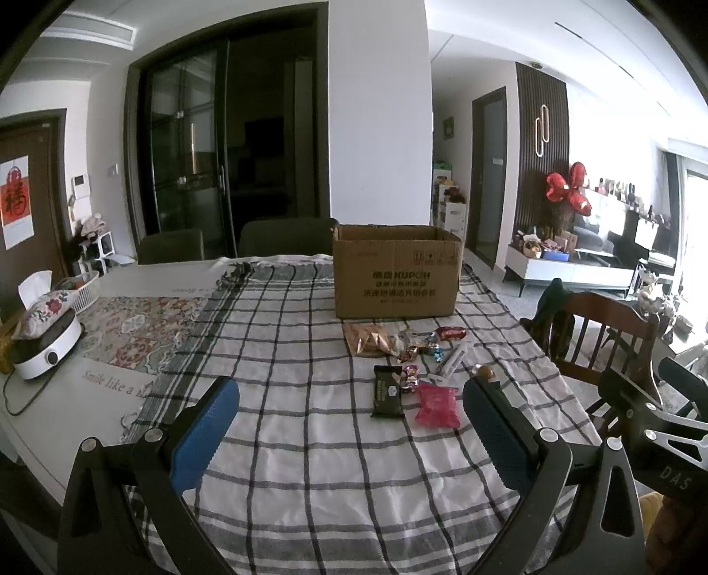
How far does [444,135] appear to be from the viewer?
12.462ft

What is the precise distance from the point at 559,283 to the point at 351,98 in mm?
1394

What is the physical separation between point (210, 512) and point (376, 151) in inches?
63.35

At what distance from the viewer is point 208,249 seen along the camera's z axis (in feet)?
5.791

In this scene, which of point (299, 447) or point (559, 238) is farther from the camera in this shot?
point (559, 238)

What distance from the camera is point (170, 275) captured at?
2.506ft

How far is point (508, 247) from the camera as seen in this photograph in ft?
7.552

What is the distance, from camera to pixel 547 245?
2.003 meters

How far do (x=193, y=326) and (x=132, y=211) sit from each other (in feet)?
5.897

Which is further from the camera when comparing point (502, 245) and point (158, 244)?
point (502, 245)

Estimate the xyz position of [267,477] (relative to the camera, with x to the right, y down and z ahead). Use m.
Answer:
(-0.087, 0.185, 0.231)

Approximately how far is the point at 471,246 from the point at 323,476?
3722 mm

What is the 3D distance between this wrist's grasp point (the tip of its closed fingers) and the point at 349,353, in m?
0.297

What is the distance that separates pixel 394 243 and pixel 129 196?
209.8 cm

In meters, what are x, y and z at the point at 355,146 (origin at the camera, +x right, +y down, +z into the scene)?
(0.024, -0.864, 1.355)

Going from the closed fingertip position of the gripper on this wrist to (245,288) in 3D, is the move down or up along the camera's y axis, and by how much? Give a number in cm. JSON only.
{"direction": "up", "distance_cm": 6.5}

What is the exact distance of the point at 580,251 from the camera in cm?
213.0

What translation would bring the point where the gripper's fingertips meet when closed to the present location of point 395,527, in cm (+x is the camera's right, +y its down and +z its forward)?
(4.1, 17.3, 5.3)

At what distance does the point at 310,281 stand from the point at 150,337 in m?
0.409

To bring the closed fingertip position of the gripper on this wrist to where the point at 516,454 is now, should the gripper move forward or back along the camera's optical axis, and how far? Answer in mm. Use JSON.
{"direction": "back", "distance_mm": 71}

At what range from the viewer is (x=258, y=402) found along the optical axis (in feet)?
1.077

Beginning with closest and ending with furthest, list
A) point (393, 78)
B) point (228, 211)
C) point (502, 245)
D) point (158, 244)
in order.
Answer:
1. point (158, 244)
2. point (393, 78)
3. point (228, 211)
4. point (502, 245)

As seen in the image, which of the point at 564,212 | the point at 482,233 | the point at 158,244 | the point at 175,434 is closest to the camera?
the point at 175,434

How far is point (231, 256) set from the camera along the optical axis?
1.778m

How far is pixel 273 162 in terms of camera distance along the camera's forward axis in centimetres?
154.9

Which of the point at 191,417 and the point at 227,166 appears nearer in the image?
the point at 191,417

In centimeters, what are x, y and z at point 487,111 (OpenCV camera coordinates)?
(169.7, -235.6, 245.8)
